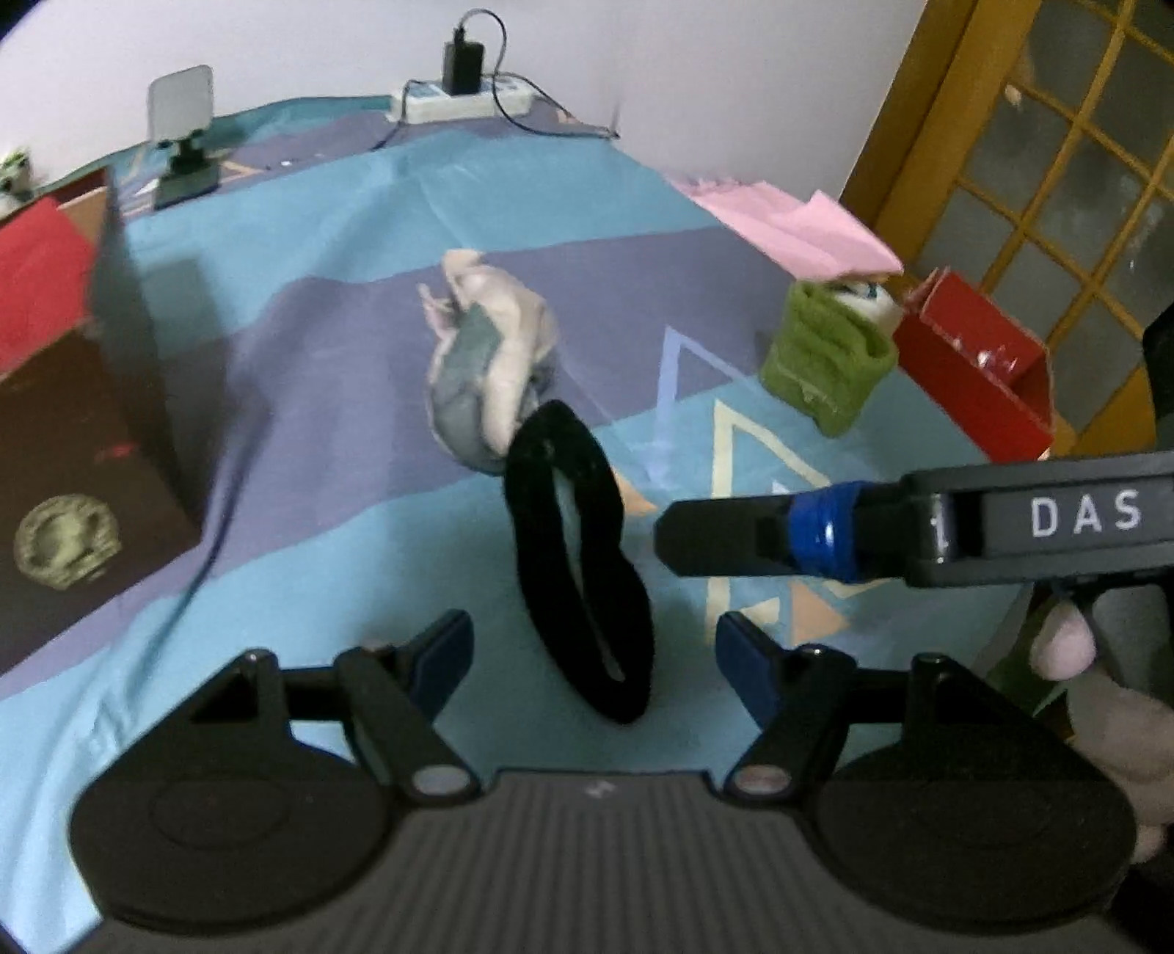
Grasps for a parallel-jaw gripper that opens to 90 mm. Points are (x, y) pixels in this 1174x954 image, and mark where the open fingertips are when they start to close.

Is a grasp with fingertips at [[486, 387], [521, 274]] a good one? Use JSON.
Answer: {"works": false, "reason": "finger_hits_object"}

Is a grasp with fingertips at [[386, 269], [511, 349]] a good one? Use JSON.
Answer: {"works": false, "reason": "finger_hits_object"}

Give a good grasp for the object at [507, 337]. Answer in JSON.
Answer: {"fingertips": [[393, 380], [576, 341]]}

